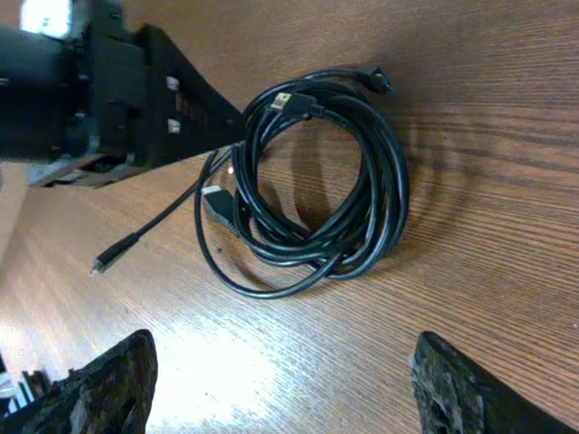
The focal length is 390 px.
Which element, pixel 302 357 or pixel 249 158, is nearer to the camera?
pixel 302 357

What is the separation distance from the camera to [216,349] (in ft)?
0.952

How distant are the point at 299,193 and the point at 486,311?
0.458 feet

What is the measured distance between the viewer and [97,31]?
5.79 inches

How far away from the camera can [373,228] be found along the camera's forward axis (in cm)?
20.7

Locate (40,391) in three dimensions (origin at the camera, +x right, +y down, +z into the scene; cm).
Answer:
(-30.1, 21.1, 46.5)

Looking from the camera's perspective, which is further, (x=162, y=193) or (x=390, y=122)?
(x=162, y=193)

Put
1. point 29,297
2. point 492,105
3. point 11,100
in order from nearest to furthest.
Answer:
1. point 11,100
2. point 492,105
3. point 29,297

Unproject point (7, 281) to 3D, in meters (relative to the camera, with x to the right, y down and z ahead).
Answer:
(-0.513, 0.118, 0.699)

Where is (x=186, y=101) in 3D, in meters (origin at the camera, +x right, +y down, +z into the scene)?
(-0.053, -0.059, 0.200)

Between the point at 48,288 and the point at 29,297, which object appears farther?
the point at 29,297

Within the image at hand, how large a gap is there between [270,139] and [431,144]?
114 millimetres

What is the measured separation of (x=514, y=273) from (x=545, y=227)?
0.024 meters

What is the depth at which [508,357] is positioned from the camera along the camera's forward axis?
16.9cm

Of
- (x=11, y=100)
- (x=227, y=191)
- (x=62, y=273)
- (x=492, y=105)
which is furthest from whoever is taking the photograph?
(x=62, y=273)

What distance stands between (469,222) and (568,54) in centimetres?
8.9

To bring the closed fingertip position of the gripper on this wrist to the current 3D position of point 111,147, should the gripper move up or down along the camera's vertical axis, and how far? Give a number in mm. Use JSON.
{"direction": "up", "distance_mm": 61}

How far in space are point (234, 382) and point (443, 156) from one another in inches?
7.87

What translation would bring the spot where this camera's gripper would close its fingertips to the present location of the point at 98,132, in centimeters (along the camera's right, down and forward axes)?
(-7.0, -6.7, 5.1)

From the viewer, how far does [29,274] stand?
0.624 m

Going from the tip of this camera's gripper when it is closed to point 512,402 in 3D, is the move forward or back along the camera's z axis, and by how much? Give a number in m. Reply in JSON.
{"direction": "back", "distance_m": 0.032}

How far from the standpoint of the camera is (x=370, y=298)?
0.218 metres

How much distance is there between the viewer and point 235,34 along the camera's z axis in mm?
386

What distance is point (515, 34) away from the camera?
0.201m

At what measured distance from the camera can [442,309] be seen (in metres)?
0.192

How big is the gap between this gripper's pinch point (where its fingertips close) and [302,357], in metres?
0.153

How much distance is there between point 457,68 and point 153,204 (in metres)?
0.311
